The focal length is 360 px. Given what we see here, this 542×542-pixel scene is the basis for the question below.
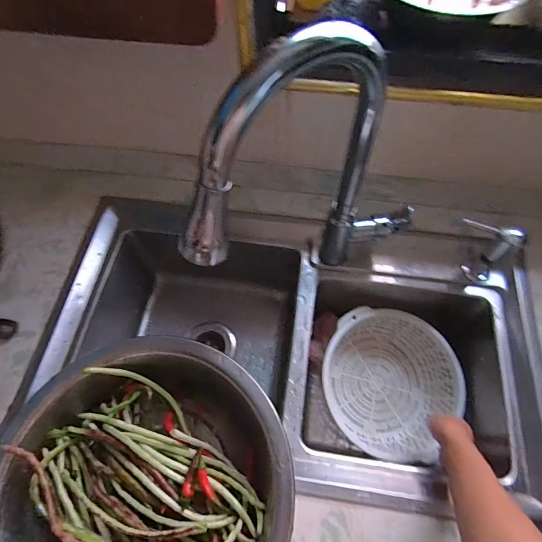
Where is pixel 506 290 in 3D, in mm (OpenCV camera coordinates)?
(387, 33, 600)

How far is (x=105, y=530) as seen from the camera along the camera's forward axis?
16.49 inches

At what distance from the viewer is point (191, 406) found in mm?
484

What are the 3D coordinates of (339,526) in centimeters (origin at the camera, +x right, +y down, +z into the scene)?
(8.4, 31.6, 45.0)

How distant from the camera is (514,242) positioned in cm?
52.7

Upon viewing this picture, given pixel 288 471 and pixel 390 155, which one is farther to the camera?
pixel 390 155

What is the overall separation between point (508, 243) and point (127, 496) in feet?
1.978

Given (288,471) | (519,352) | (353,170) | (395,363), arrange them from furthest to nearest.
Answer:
(395,363)
(519,352)
(353,170)
(288,471)

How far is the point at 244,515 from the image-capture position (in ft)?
1.344

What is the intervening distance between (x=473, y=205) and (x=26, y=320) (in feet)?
2.427

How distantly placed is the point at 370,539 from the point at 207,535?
0.198 metres

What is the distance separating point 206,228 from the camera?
1.129ft

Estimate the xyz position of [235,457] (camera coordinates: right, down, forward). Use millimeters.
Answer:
(-46, 239, 467)

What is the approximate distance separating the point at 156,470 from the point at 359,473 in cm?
26.3

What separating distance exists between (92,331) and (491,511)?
0.568 m

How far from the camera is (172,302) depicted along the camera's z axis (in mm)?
775

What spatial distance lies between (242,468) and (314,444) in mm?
256

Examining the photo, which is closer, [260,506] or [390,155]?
[260,506]

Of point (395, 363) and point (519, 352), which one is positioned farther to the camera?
point (395, 363)

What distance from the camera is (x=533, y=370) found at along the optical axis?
53.5cm

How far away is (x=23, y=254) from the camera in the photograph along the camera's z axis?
0.616 meters

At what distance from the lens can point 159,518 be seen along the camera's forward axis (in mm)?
415

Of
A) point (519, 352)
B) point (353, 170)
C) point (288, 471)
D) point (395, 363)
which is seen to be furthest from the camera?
point (395, 363)
